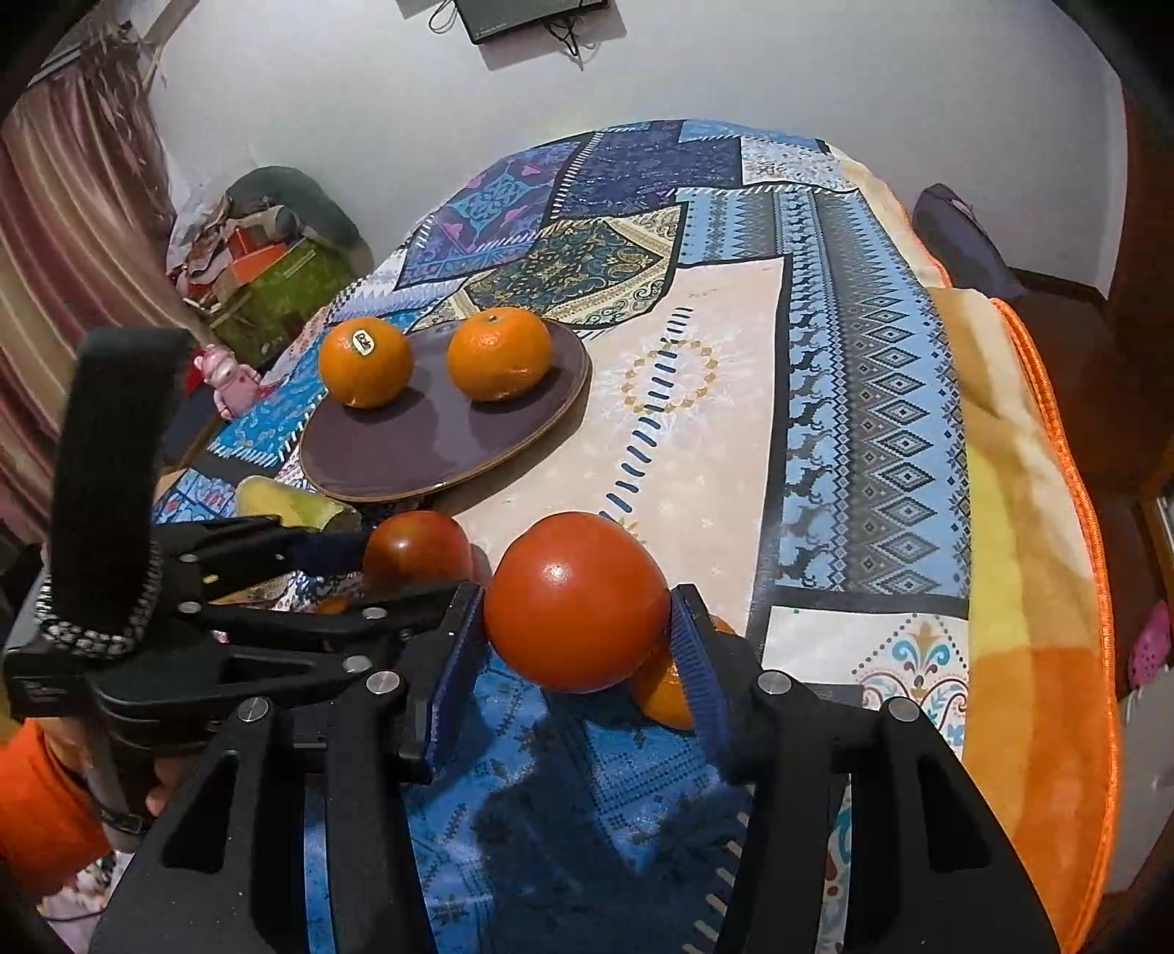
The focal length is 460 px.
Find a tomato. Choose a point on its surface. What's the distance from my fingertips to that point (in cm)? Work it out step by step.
Where the fingertips would meet: pixel (577, 612), depth ≈ 12.9 cm
Tomato: pixel (577, 613), depth ≈ 10.0 cm
Ahead = object depth − fingertip depth = 10.0 − 12.9 = -2.9 cm
Right of the fingertips ≈ 0.0 cm
Down from the fingertips ≈ -0.8 cm
Total distance = √(ahead² + right² + down²) = √((-2.9)² + 0.0² + (-0.8)²) = 3.0 cm
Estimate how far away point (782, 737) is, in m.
0.061
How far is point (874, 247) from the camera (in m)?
0.237
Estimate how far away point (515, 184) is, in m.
0.493
